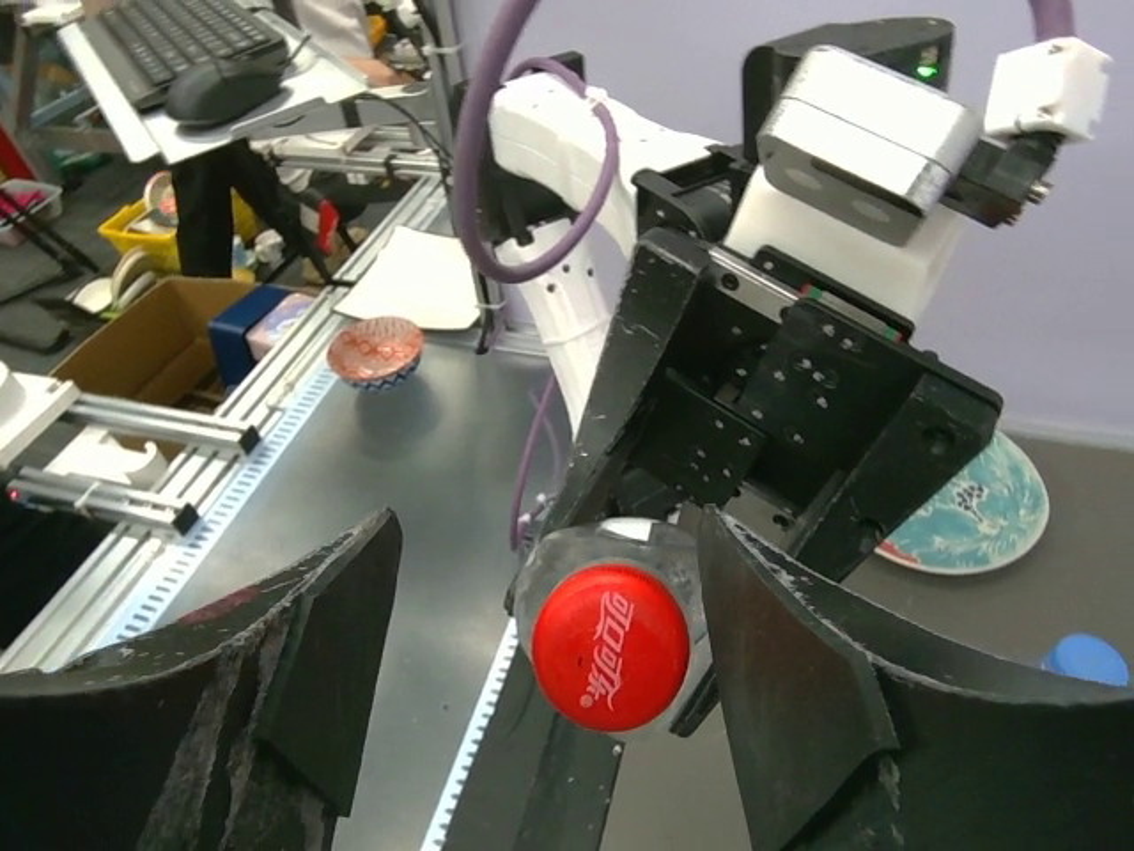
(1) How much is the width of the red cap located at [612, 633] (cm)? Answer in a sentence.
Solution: The span of the red cap located at [612, 633] from edge to edge is 2.9 cm.
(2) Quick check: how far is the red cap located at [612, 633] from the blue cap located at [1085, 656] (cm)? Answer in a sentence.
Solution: Between the red cap located at [612, 633] and the blue cap located at [1085, 656], the distance is 36.0 cm.
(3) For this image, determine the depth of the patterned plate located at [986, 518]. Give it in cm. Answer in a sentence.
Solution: By my estimate, the patterned plate located at [986, 518] is 66.2 cm from the camera.
